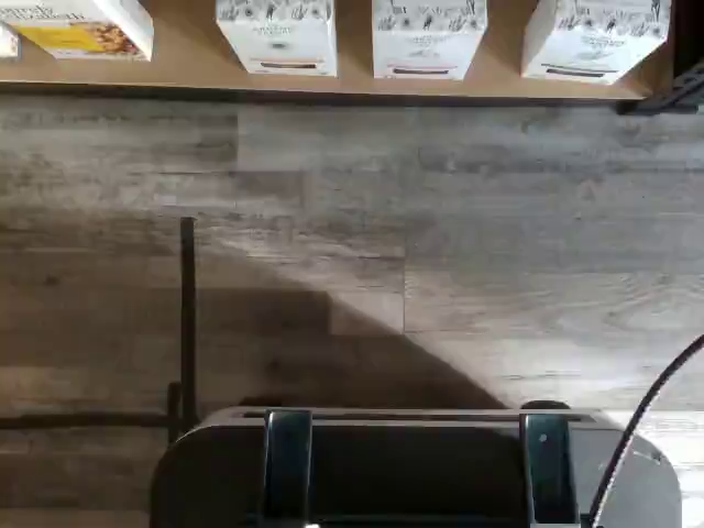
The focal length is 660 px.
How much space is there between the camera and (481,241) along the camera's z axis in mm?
960

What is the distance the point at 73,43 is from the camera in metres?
0.85

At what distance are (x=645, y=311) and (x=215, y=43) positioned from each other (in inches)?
27.88

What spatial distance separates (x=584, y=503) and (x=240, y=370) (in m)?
0.54

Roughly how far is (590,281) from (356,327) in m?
0.34

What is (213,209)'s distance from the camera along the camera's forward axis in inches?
38.28

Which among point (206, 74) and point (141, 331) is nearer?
point (206, 74)

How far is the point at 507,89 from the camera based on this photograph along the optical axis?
89.1 cm

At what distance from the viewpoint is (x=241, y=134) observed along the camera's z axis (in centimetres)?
97.1

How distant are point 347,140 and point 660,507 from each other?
0.62 metres

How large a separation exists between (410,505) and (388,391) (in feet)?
1.25

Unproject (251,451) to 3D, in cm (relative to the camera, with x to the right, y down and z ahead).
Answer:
(-9.9, 15.7, 59.6)

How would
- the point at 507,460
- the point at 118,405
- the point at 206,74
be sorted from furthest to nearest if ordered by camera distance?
the point at 118,405 → the point at 206,74 → the point at 507,460

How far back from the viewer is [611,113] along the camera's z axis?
0.96 meters

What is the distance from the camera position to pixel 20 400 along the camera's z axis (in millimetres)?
976

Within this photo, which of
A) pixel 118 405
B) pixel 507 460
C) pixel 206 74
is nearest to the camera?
pixel 507 460

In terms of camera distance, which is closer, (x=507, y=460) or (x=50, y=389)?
(x=507, y=460)

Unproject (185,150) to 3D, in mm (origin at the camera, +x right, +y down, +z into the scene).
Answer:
(-258, -184, 974)

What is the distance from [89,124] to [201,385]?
0.41m

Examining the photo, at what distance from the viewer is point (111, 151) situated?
0.98 meters

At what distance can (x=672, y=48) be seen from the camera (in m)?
0.85

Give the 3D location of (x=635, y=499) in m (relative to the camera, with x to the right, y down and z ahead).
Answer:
(0.250, 0.204, 0.609)
